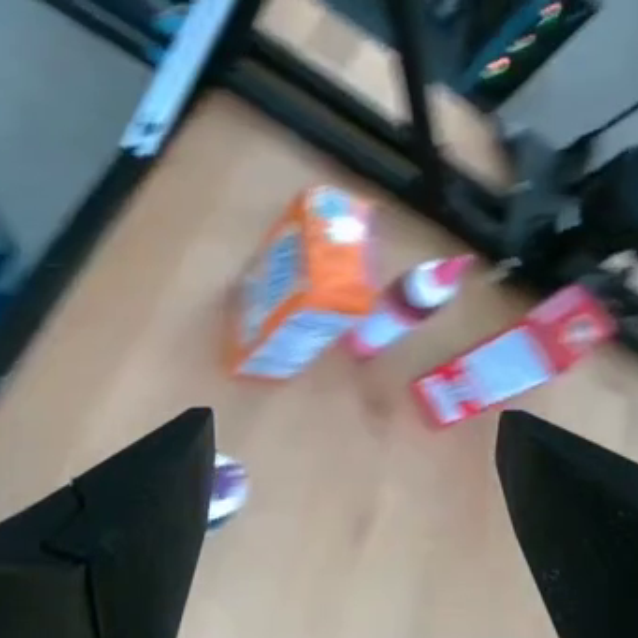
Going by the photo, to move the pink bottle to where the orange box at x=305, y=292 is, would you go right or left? left
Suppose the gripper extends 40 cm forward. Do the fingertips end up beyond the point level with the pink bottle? yes
